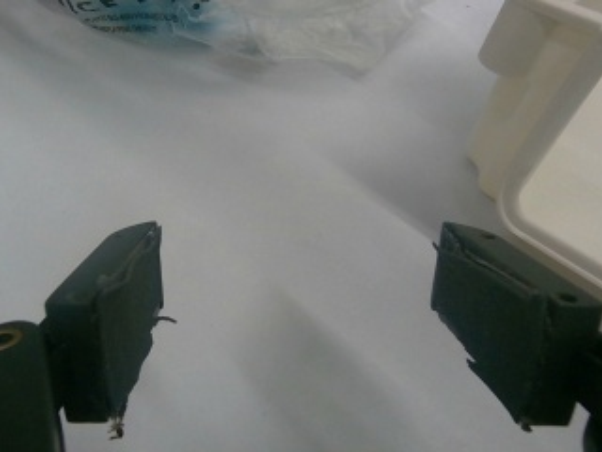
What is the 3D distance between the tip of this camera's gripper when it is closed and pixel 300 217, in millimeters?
57

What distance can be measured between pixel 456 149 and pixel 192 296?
0.467 ft

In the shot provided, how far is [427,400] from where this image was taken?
13.2cm

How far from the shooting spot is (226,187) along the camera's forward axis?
0.17 metres

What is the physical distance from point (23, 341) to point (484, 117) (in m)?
0.17

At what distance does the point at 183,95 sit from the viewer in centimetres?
20.4

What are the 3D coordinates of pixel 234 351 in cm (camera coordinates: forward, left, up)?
(13.3, 2.2, -4.1)

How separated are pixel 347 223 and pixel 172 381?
89mm

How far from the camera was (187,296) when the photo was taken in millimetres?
142

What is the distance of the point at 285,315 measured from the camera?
0.14 m

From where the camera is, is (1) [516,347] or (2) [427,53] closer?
(1) [516,347]

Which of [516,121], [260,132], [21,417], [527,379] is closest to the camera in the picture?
[21,417]

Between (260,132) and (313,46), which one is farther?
(313,46)

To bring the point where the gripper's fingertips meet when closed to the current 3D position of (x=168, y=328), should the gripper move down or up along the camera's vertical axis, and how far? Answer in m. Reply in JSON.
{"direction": "down", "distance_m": 0.026}

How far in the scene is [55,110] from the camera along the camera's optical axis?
188 mm

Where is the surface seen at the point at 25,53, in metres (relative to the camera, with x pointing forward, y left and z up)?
(0.211, 0.152, 0.095)

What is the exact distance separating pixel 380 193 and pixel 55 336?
0.14 m

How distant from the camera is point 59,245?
0.482 ft

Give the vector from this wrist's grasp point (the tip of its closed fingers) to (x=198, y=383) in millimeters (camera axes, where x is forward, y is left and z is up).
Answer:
(13, 30, -41)

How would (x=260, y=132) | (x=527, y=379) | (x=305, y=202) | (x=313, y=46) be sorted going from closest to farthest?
(x=527, y=379) → (x=305, y=202) → (x=260, y=132) → (x=313, y=46)

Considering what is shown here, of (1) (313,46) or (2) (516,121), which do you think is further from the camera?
(1) (313,46)

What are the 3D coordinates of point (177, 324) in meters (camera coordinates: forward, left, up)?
(0.135, 0.042, -0.034)

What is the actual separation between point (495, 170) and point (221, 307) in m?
0.12

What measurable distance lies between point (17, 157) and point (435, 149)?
0.19 m

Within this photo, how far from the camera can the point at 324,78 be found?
0.23 meters

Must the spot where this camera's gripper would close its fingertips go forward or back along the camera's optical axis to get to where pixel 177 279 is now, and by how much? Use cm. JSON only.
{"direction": "forward", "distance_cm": 3.2}

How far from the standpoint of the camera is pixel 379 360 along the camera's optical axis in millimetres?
137
